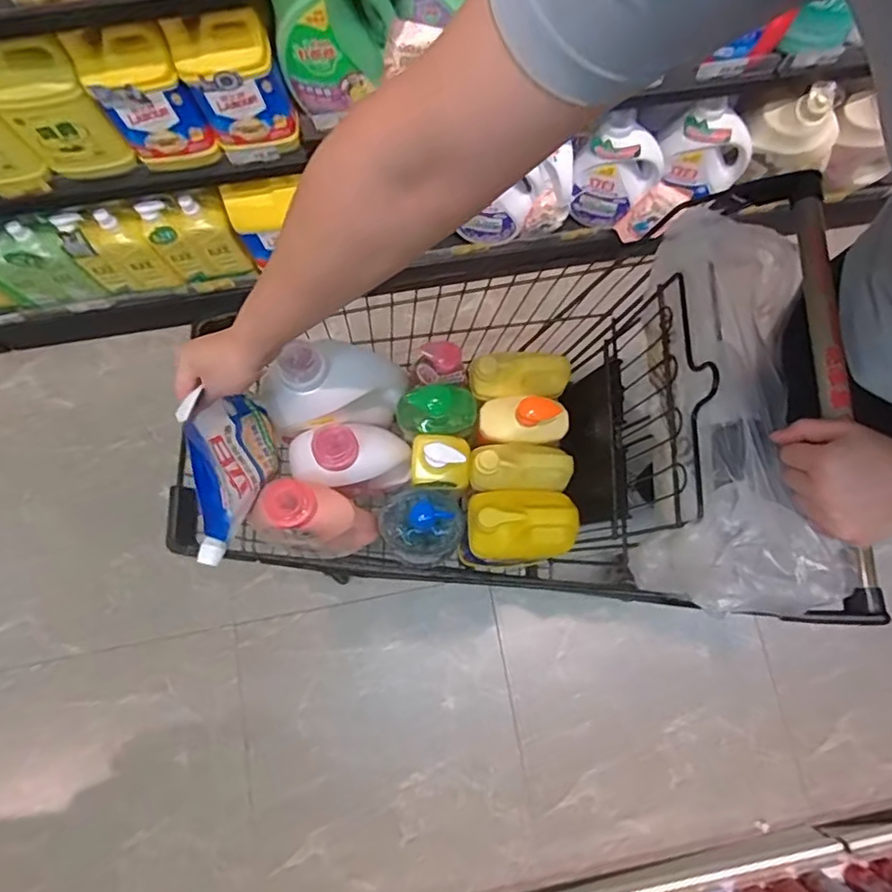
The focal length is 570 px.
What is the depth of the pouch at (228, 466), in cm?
70.7
